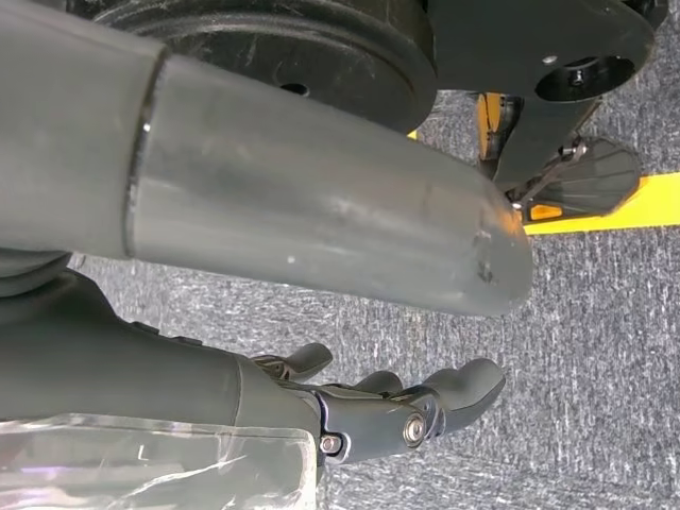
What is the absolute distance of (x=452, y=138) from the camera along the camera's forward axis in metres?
0.810

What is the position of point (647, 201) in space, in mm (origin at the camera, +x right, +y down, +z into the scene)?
(442, -78, 620)

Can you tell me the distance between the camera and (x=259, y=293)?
43.15 inches

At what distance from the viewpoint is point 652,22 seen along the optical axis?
9.05 inches

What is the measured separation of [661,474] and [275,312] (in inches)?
30.32

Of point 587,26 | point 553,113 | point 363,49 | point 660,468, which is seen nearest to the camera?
point 363,49

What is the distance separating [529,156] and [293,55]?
13.99 inches

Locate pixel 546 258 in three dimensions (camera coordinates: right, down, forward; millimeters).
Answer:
(330, 6, 704)

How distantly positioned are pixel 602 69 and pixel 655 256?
0.451 m

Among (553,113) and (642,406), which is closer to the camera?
(553,113)

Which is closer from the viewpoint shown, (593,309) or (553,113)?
(553,113)

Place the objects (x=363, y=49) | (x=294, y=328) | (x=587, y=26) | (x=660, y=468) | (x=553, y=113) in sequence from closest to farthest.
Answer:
(x=363, y=49) → (x=587, y=26) → (x=553, y=113) → (x=660, y=468) → (x=294, y=328)

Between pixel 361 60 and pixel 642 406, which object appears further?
pixel 642 406

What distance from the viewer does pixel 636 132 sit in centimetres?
63.5

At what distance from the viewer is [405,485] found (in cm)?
82.5

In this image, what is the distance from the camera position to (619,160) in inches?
24.75

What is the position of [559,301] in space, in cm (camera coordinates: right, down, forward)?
(34.2, 7.2, 68.5)

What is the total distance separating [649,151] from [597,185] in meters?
0.087

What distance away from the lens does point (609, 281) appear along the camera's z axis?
2.109ft

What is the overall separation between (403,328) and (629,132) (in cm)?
49.2

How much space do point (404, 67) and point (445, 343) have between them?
0.698 metres

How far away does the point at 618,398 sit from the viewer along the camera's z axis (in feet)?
2.039

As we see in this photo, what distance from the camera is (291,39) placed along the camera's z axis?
136 millimetres
